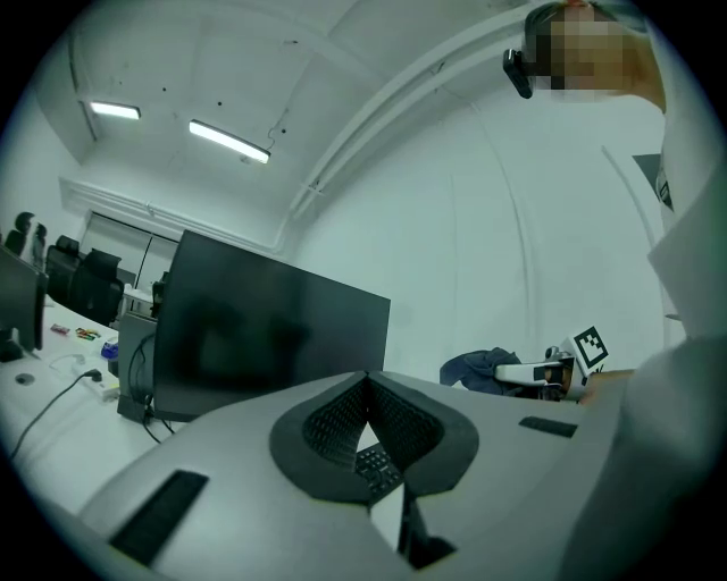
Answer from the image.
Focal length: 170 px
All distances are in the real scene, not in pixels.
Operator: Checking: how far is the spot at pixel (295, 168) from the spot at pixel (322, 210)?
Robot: 0.84 metres
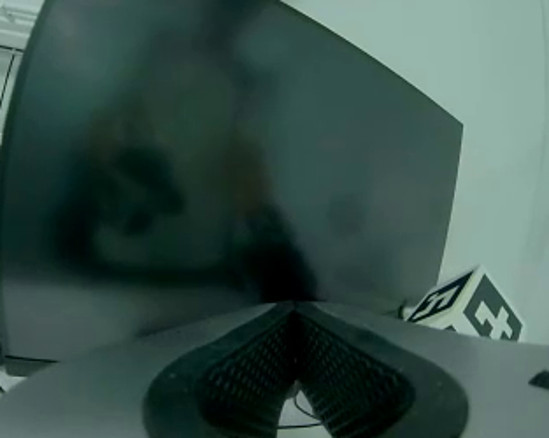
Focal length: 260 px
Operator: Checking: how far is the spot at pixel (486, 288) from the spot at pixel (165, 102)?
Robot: 0.27 metres
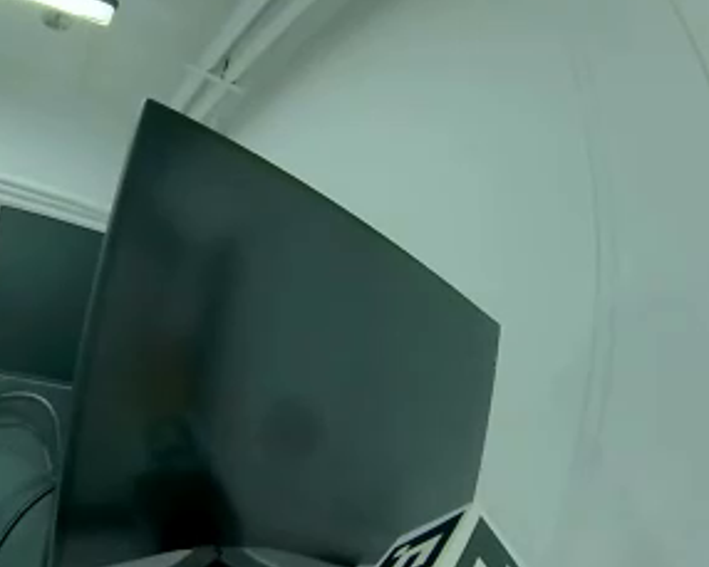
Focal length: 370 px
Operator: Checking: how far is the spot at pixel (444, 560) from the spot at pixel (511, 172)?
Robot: 1.10 metres
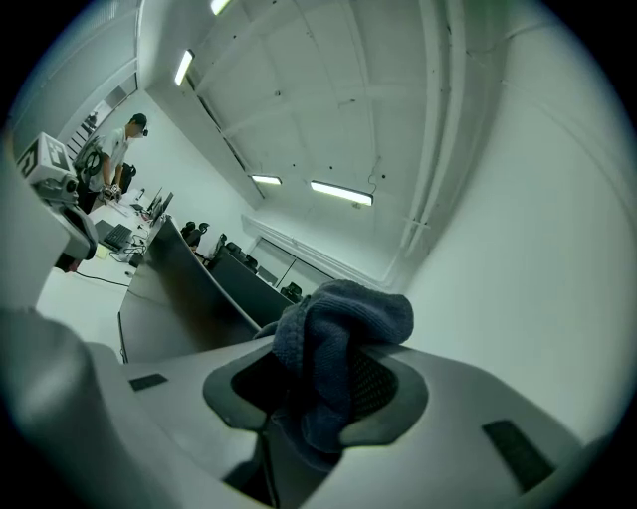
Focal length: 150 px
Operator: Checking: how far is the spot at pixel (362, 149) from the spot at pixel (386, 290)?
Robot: 2.52 metres
